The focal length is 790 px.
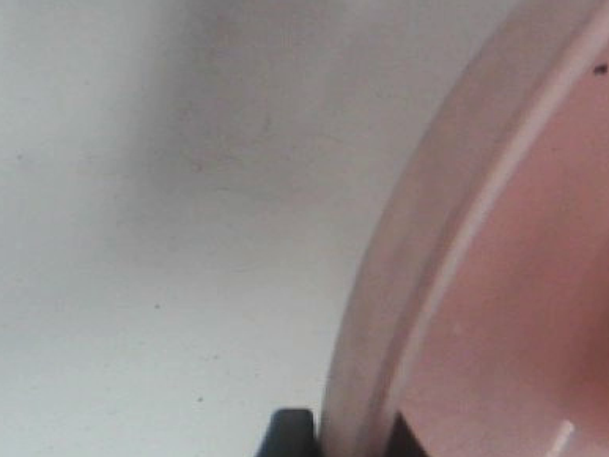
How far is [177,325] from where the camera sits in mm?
187

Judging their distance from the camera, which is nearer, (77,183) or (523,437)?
(523,437)

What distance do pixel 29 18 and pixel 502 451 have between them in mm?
120

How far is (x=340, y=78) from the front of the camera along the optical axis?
18.4cm

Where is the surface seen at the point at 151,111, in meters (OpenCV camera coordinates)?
(-0.032, -0.025, 0.169)

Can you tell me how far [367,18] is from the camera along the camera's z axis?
0.599 feet

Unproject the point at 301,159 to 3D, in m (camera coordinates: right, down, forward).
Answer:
(-0.001, -0.016, 0.187)

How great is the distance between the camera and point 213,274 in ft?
0.612

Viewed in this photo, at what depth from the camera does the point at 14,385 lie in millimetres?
176

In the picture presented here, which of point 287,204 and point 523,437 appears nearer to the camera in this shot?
point 523,437

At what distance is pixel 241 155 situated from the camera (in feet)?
0.591

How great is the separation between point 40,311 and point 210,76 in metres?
0.063

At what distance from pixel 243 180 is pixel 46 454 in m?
0.079

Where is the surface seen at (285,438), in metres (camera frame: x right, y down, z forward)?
(-0.002, 0.028, 0.102)

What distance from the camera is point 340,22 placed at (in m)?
0.180

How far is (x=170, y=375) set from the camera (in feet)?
0.625

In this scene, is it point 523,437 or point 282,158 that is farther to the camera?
point 282,158

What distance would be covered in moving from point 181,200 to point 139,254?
0.015m

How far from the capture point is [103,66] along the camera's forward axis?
16.3cm

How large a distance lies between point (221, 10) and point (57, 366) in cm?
8.7
